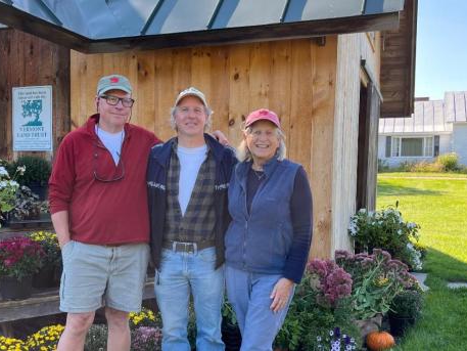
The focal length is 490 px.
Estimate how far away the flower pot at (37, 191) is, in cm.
474.6
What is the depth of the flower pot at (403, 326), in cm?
444.5
